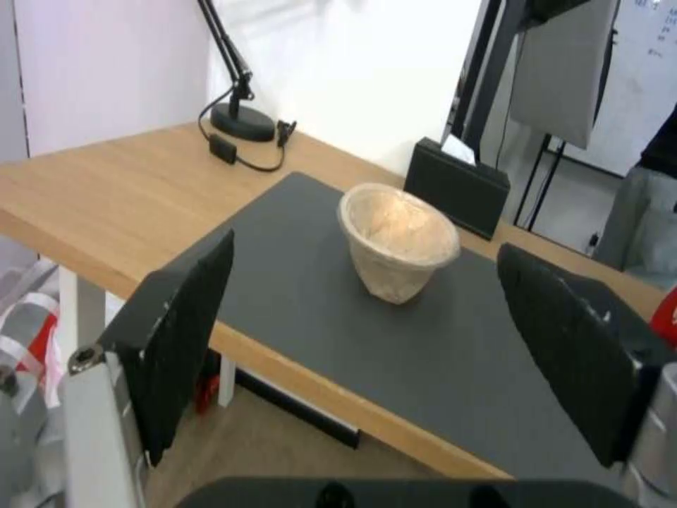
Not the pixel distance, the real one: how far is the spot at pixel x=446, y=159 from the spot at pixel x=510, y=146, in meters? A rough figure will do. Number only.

2.49

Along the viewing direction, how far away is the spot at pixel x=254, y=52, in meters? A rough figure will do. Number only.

0.94

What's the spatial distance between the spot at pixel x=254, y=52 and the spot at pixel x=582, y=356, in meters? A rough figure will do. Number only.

1.00

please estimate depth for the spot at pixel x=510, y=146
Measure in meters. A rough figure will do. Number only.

2.82

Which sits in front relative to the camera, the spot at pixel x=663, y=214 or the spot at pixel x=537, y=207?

spot at pixel x=663, y=214

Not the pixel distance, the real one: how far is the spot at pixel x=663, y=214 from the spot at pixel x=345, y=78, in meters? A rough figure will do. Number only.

1.11

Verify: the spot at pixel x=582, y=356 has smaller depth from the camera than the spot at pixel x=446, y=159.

yep

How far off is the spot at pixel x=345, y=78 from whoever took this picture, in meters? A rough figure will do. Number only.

0.88

